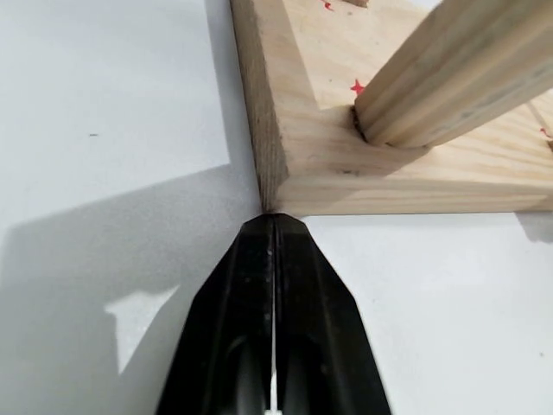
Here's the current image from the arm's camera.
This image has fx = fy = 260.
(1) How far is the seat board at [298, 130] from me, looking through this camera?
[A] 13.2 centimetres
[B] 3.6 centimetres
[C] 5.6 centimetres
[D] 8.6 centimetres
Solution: [D] 8.6 centimetres
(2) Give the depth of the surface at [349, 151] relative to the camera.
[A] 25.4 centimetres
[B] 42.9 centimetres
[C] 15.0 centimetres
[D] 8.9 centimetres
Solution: [D] 8.9 centimetres
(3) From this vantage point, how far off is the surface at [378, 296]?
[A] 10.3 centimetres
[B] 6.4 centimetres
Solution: [A] 10.3 centimetres
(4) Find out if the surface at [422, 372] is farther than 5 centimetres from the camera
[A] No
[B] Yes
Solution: [B] Yes
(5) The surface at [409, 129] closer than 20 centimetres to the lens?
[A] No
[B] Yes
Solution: [B] Yes
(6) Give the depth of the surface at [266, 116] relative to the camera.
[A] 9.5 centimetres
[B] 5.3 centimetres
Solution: [A] 9.5 centimetres
